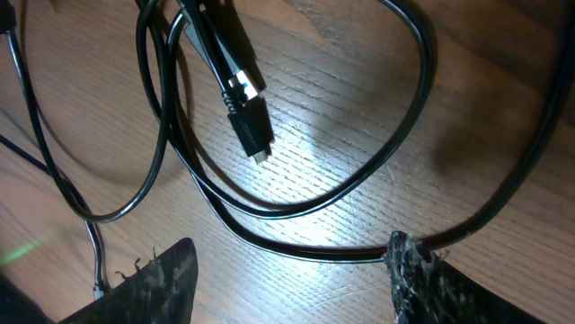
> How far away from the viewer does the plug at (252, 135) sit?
Approximately 12.9 cm.
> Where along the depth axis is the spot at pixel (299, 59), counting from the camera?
Estimated at 11.8 cm.
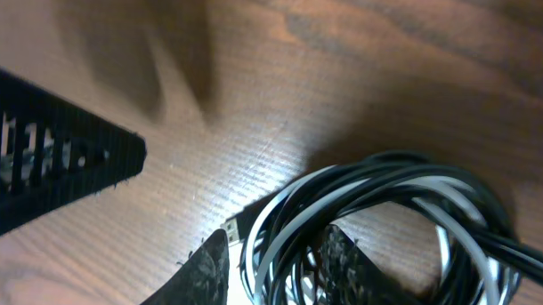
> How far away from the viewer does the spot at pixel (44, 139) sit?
Approximately 8.9 cm.
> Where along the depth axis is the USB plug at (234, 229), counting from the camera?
Estimated at 14.6 cm.
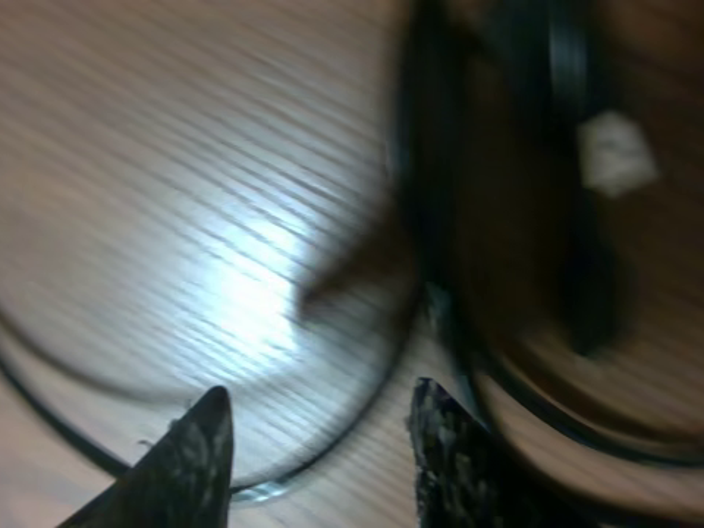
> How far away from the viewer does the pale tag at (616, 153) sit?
Approximately 9.2 cm.
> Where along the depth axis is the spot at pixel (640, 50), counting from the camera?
Estimated at 8.6 cm.
